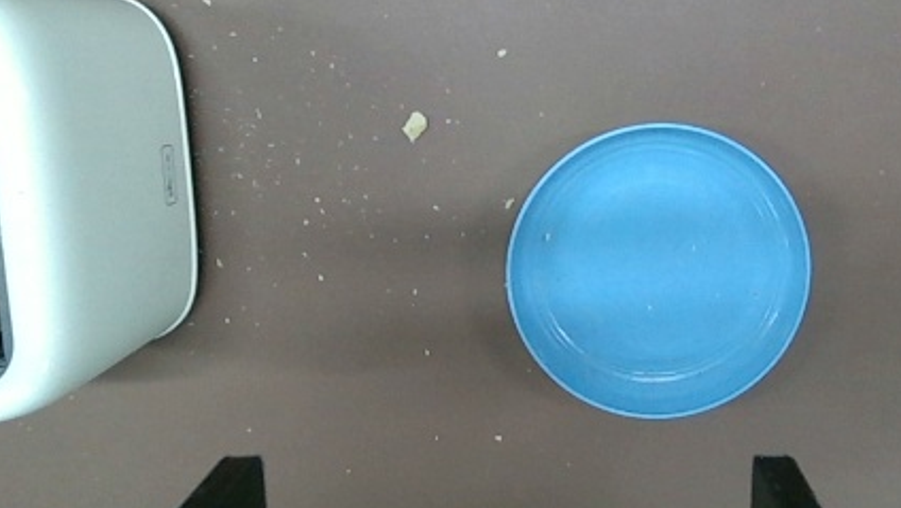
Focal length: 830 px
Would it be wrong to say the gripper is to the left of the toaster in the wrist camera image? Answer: Yes.
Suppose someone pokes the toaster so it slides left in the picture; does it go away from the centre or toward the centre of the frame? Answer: Away from the centre.
